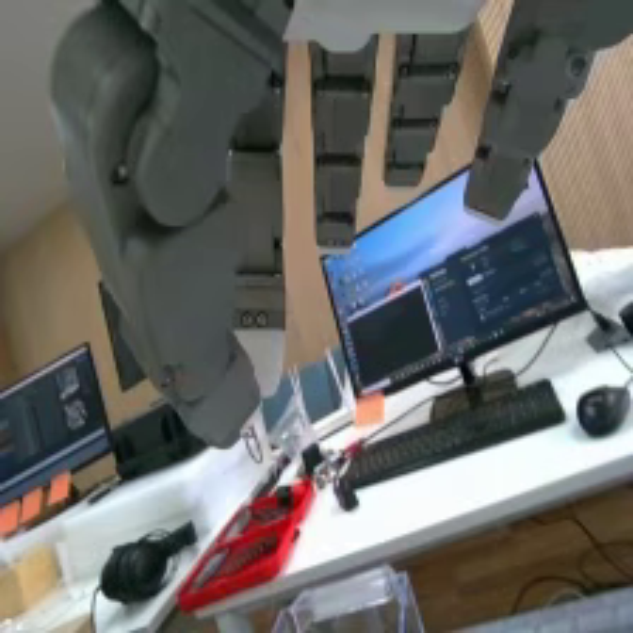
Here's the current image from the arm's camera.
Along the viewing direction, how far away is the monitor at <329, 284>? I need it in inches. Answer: About 41.3in from the camera.
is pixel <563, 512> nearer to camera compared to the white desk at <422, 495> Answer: No.
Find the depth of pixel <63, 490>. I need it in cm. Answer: It's 140.0cm away.
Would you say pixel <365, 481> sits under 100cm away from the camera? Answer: Yes.
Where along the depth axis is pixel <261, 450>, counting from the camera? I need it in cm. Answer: That's 124.6cm.
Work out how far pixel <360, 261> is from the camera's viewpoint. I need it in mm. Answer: About 1013mm from the camera.
